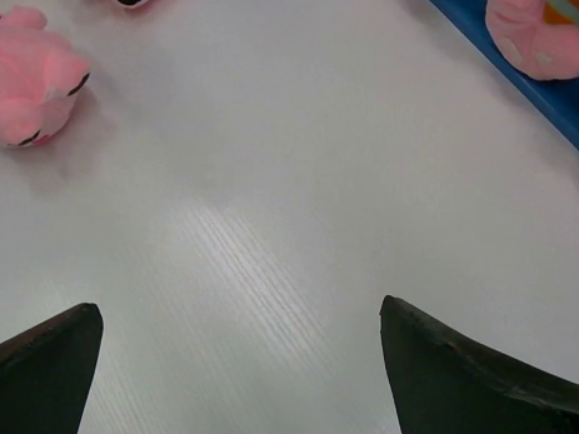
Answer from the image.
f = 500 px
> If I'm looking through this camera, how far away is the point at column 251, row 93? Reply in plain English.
The estimated depth of the point at column 251, row 93 from the camera is 45.0 centimeters.
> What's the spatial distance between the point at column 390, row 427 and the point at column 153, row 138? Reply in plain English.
From the point at column 390, row 427 to the point at column 153, row 138 it is 30.2 centimeters.
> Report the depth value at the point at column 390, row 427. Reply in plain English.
Relative to the camera, the point at column 390, row 427 sits at a depth of 32.0 centimeters.
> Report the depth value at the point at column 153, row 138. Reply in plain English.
From the viewpoint of this photo, the point at column 153, row 138 is 43.4 centimeters away.
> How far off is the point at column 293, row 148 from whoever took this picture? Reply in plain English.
From where the picture was taken, the point at column 293, row 148 is about 42.1 centimeters away.
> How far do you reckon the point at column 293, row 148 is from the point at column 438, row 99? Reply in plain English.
In the real scene, the point at column 293, row 148 and the point at column 438, row 99 are separated by 13.1 centimeters, point to point.
